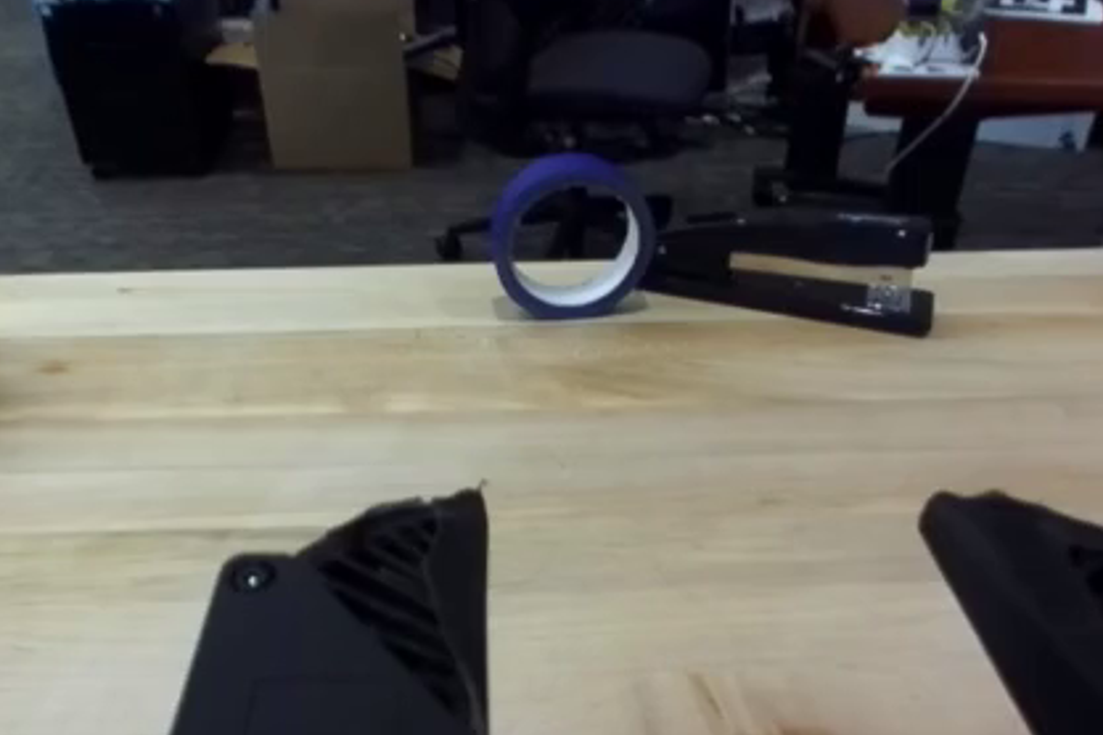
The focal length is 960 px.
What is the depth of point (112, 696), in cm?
36.8
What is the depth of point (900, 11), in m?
1.401
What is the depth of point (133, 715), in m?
0.360
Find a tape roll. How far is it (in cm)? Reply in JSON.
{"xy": [564, 170], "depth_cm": 54.6}
